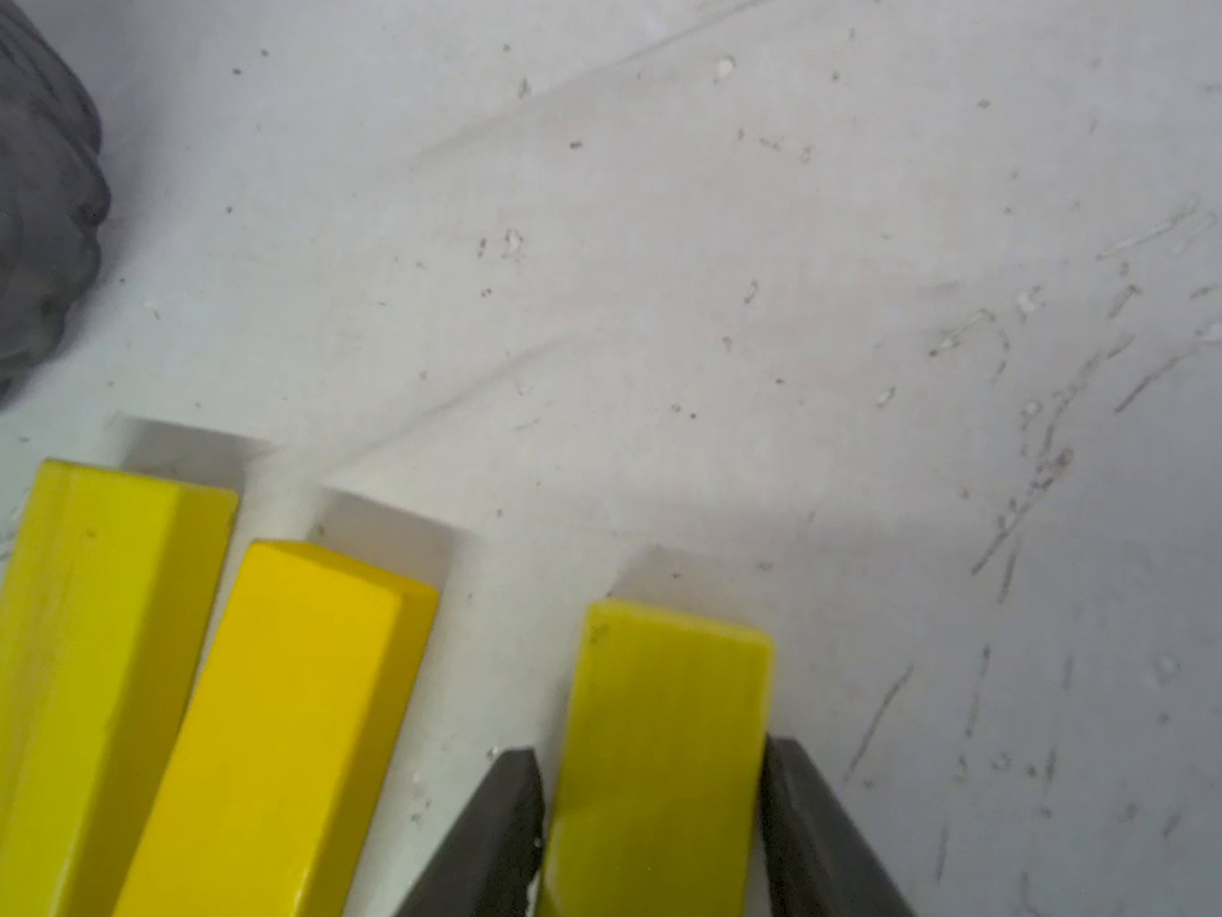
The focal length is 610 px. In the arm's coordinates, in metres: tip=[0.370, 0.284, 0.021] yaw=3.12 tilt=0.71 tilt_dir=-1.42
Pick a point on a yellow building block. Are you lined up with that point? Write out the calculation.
Yellow building block: pixel (247, 856)
Spot straight below the gripper: (648, 784)
Offset right in the picture ≈ -0.061 m
Offset up in the picture ≈ -0.010 m
Picture right, in the arm's axes = (cos(yaw), sin(yaw)) = (cos(3.12), sin(3.12)) = (-1.000, 0.022)
Picture up, in the arm's axes = (-sin(yaw), cos(yaw)) = (-0.022, -1.000)
Move = offset right × picture right + offset up × picture up = -0.061 × (-1.000, 0.022) + (-0.010) × (-0.022, -1.000) = (0.061, 0.009) m
Target = tip + move = (0.370, 0.284) + (0.061, 0.009) = (0.431, 0.293) m
Length of the move = √(0.061² + 0.009²) = 0.062 m
Lined up (within 0.02 m)? 0.062 ≥ 0.02, so no
